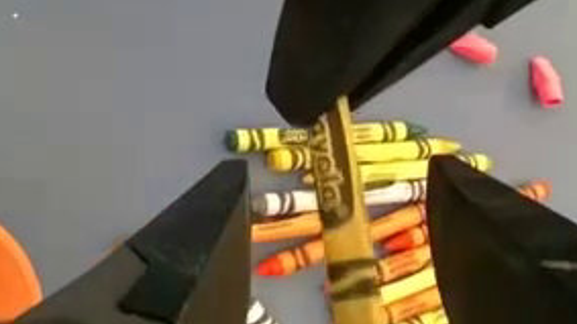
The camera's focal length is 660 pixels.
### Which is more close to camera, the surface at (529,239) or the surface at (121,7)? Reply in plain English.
Between the surface at (121,7) and the surface at (529,239), the nearer to the camera turns out to be the surface at (529,239).

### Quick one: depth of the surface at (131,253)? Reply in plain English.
From the lens, the surface at (131,253) is about 7.5 cm away.

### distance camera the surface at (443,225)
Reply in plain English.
From the lens, the surface at (443,225) is about 9.7 cm away.

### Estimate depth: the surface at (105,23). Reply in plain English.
The distance between the lens and the surface at (105,23) is 24.7 cm.

